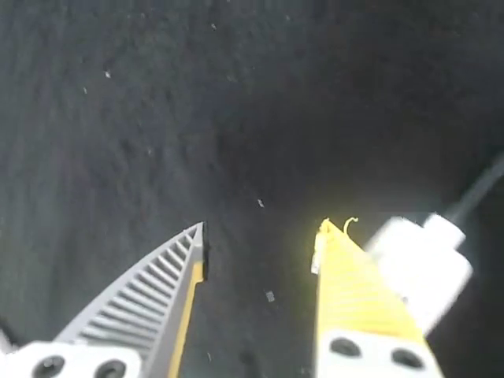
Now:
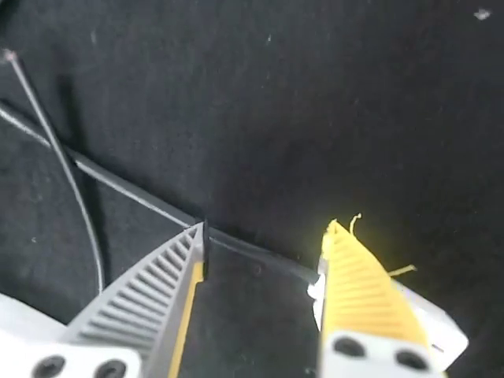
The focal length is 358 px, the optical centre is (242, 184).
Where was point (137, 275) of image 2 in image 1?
on the gripper
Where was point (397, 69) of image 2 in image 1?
out of view
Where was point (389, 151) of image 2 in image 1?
out of view
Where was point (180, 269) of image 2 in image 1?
on the gripper
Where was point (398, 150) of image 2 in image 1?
out of view
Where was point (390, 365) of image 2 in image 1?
on the gripper
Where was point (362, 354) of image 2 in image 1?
on the gripper
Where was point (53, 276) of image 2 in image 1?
out of view
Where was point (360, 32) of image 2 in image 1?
out of view
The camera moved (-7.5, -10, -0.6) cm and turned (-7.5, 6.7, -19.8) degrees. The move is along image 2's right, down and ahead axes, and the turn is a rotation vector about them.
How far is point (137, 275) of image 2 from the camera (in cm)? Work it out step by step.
Same point in image 1: it moves with the camera, so can't triangulate
Depth by eye ≈ 9.7 cm
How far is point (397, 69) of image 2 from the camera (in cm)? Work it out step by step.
Same point in image 1: out of view, so can't triangulate
Depth by eye ≈ 11.8 cm
